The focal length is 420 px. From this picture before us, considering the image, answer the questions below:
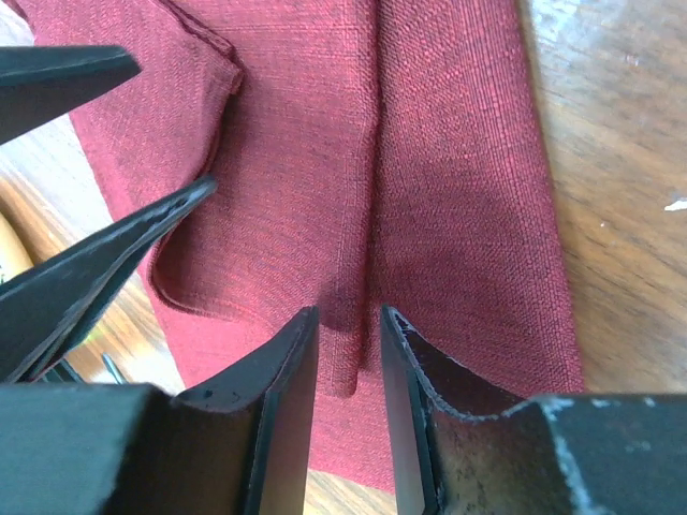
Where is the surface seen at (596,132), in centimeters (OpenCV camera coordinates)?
(5.9, -3.2, 10.0)

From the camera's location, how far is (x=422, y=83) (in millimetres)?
116

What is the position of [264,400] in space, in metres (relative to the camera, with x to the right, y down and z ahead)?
(-0.015, 0.023, 0.070)

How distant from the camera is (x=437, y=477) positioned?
63mm

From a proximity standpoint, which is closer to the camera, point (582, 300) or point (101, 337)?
point (582, 300)

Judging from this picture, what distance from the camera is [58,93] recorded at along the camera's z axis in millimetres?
119

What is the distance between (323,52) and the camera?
122 mm

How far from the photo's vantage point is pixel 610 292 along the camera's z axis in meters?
0.11

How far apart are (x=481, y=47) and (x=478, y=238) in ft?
0.17

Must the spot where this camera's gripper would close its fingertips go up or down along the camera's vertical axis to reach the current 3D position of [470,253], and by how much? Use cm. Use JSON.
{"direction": "up", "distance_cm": 2.1}

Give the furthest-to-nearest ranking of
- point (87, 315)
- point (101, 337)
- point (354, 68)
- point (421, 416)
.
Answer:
point (101, 337), point (87, 315), point (354, 68), point (421, 416)

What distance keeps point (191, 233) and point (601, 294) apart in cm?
16.5

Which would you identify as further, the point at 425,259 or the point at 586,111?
the point at 425,259

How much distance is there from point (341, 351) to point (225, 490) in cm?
10.5

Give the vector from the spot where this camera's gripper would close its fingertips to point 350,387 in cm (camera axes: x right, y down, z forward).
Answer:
(0.1, 3.1, 1.6)

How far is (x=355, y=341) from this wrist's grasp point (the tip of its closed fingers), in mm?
13

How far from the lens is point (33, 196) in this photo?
0.34 metres

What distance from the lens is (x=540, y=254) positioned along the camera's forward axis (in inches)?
4.49

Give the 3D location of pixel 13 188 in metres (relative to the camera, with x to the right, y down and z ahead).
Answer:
(-0.296, -0.066, 0.364)

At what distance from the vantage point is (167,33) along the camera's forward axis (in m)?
0.16

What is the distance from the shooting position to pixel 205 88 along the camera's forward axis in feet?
0.52

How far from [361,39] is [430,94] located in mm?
24

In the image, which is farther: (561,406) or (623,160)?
(623,160)

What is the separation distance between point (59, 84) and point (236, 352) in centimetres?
15.2

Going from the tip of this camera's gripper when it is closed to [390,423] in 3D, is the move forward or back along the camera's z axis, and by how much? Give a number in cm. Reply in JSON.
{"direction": "back", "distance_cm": 3.5}

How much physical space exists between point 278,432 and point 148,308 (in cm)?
25.0

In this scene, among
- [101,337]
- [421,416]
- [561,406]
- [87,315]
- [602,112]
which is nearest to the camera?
[561,406]
